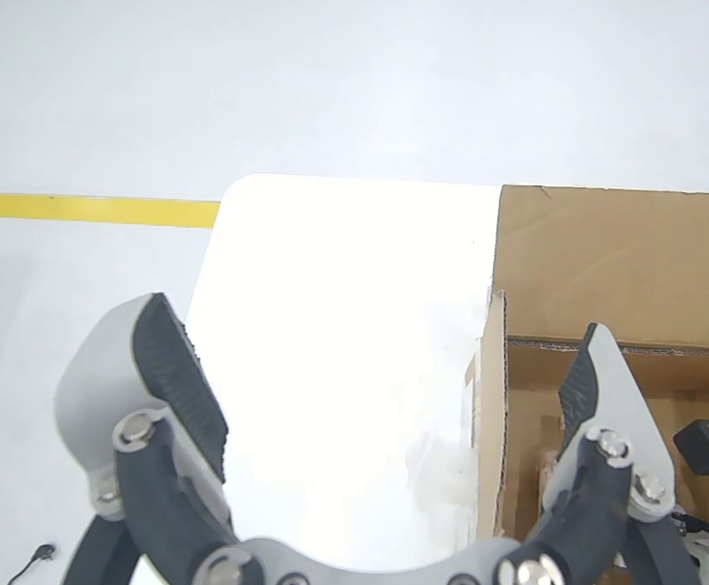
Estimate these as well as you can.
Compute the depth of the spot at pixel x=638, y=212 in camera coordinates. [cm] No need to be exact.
29
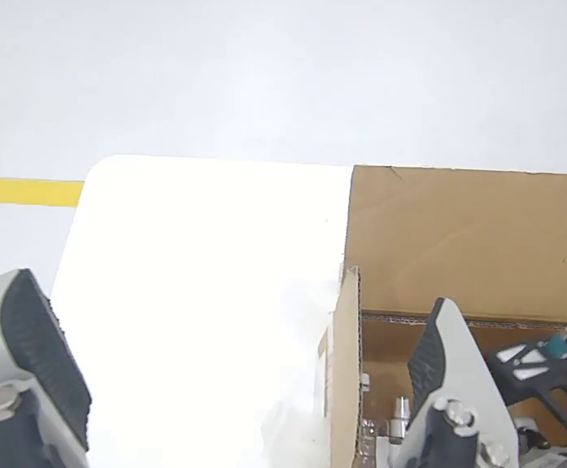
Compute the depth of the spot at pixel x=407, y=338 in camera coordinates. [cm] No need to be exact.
39
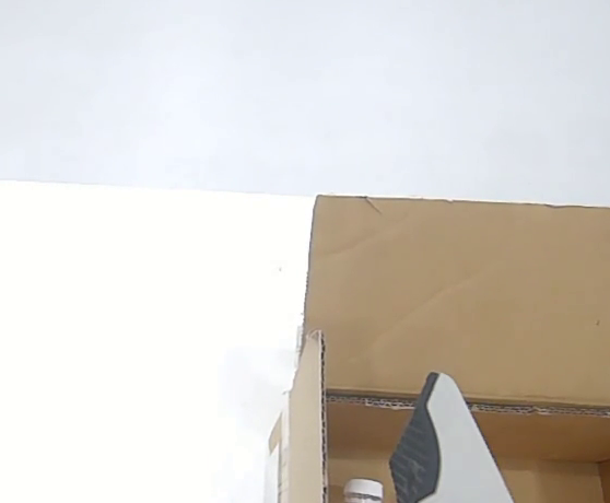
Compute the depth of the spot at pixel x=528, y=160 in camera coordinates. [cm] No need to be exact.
156
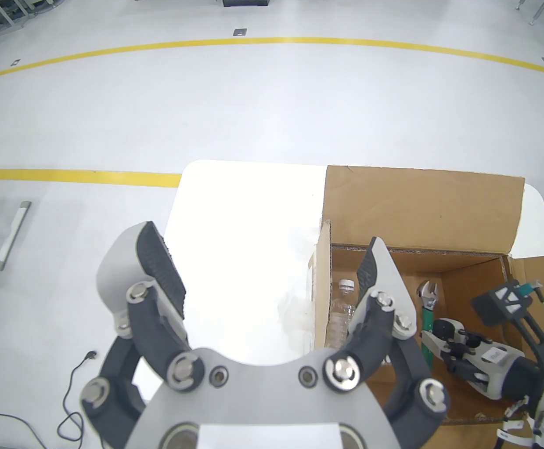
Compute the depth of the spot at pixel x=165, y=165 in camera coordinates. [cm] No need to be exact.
136
